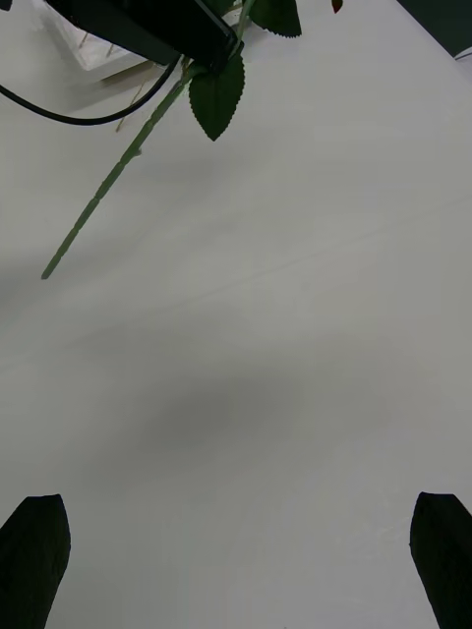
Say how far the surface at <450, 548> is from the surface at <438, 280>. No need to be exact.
Approximately 368 mm.
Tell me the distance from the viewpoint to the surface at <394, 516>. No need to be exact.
The depth is 321 mm.
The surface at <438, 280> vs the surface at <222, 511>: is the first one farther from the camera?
Yes.
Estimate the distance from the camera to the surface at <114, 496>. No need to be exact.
362 mm or so.
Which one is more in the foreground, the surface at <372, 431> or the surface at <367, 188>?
It's the surface at <372, 431>.
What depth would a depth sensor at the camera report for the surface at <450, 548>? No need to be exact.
Roughly 81 mm.
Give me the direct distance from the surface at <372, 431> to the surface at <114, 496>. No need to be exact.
They're about 247 mm apart.
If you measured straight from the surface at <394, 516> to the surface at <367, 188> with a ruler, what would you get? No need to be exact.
They're about 348 mm apart.
